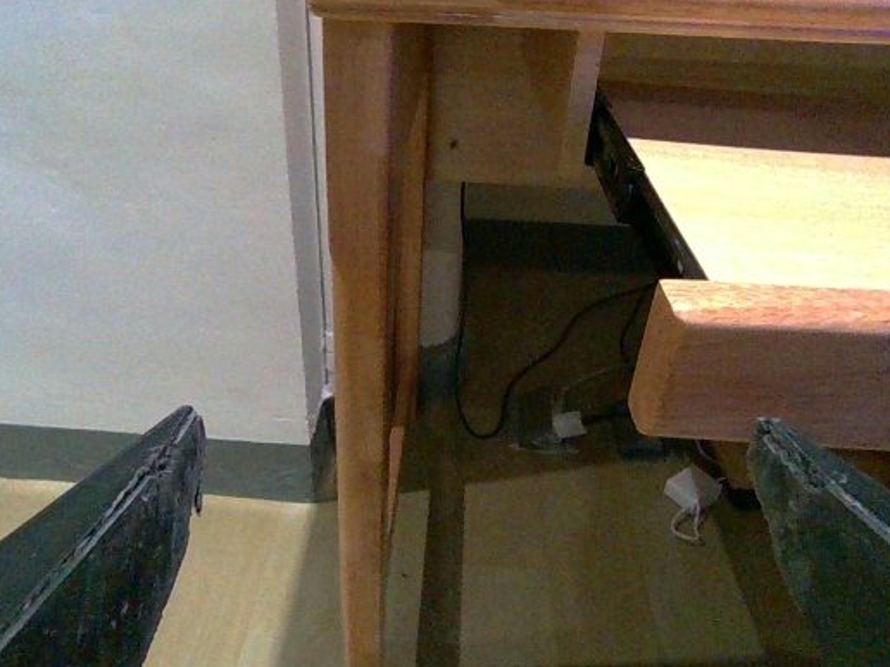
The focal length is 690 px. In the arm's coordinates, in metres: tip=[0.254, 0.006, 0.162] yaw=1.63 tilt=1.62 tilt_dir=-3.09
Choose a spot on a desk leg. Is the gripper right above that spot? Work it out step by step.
Desk leg: at (361, 355)
Going straight down, the gripper lands at: (456, 645)
Error right in the picture ≈ -0.037 m
Error up in the picture ≈ 0.316 m
Picture right, in the arm's axes = (cos(yaw), sin(yaw)) = (cos(1.63), sin(1.63)) = (-0.059, 0.998)
Picture up, in the arm's axes = (-sin(yaw), cos(yaw)) = (-0.998, -0.059)
Move = error right · picture right + error up · picture up = -0.037 · (-0.059, 0.998) + 0.316 · (-0.998, -0.059) = (-0.313, -0.056) m
New position = tip + move = (0.254, 0.006) + (-0.313, -0.056) = (-0.059, -0.050) m
Length of the move = √((-0.313)² + (-0.056)²) = 0.318 m
Lined up (within 0.02 m)? 0.318 ≥ 0.02, so no
